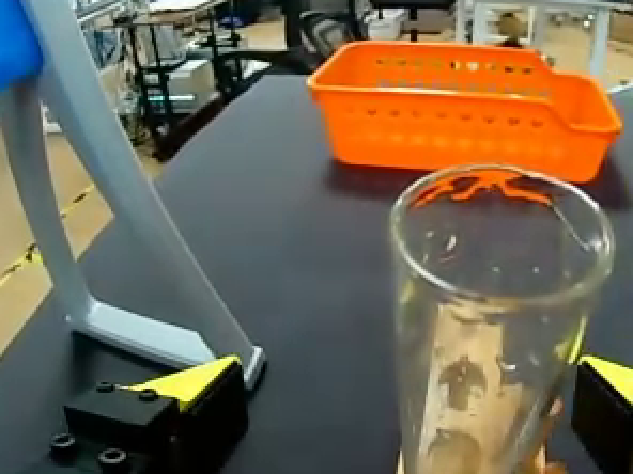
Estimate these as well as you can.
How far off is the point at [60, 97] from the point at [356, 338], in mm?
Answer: Straight line: 219mm.
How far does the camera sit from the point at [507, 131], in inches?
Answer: Somewhere near 14.2in.
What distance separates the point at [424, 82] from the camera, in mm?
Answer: It's roughly 492mm from the lens.
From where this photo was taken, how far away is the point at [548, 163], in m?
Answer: That's 0.371m.
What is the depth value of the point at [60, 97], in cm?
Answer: About 17.1cm from the camera.
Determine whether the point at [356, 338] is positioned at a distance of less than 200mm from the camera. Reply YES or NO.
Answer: NO.
